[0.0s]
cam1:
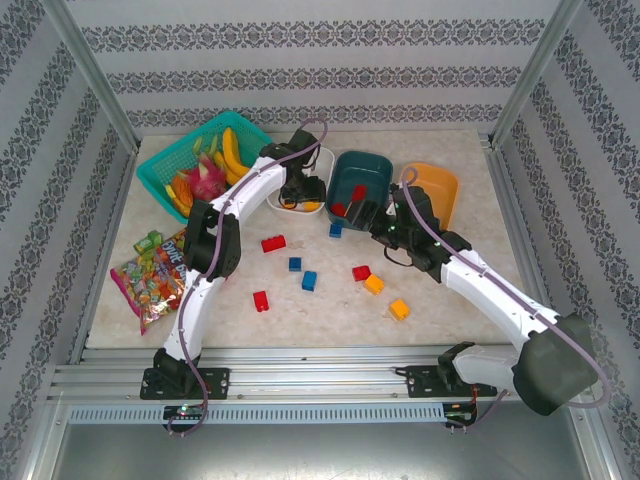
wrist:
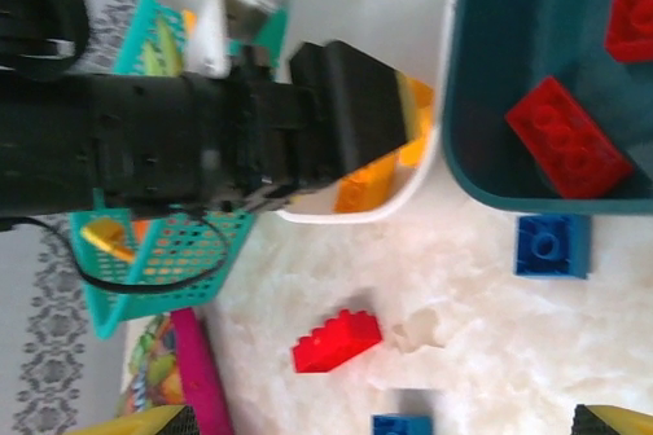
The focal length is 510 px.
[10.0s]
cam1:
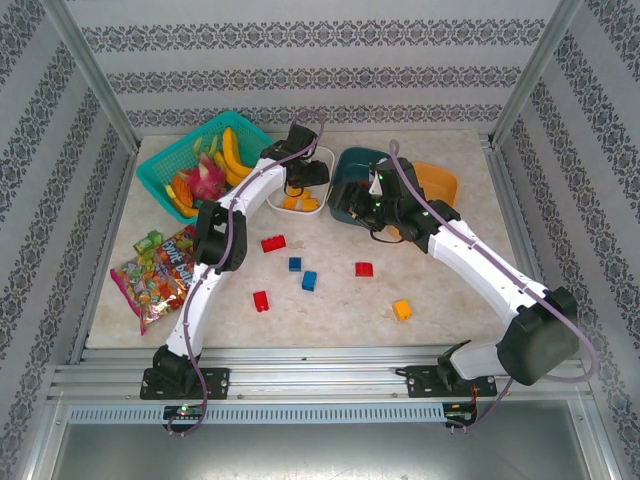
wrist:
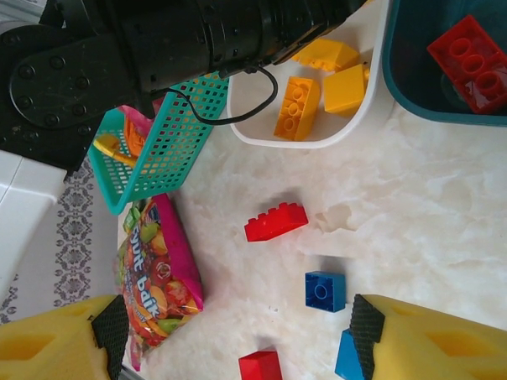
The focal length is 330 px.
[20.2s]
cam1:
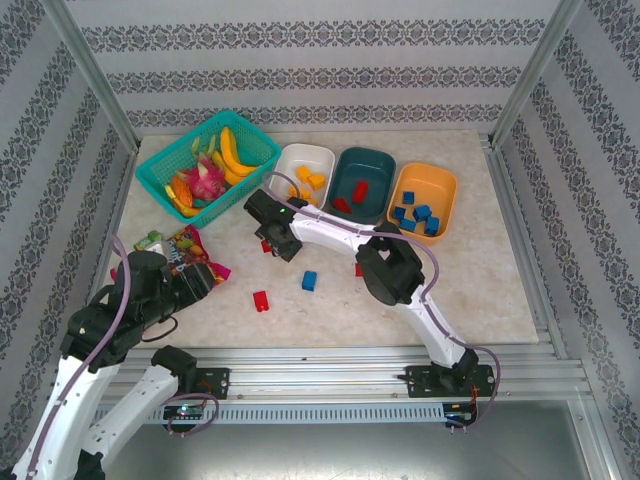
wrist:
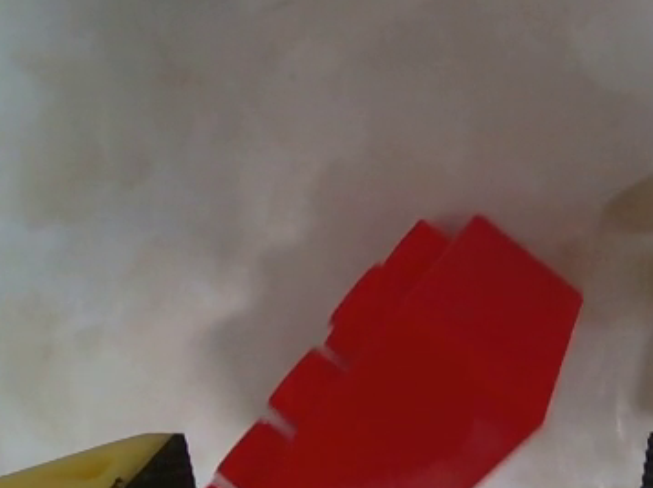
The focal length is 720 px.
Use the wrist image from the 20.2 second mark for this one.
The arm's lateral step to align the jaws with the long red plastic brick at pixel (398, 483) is 0.3 cm to the left.
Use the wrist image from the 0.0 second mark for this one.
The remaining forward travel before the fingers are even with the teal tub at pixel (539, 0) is 25.9 cm.
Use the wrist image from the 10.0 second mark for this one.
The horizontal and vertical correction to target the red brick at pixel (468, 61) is 16.0 cm to the right and 5.2 cm up.
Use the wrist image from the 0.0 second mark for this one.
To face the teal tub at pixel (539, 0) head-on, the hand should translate 9.2 cm to the right and 6.9 cm up.
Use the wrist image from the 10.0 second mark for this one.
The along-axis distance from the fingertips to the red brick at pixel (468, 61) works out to 17.3 cm.
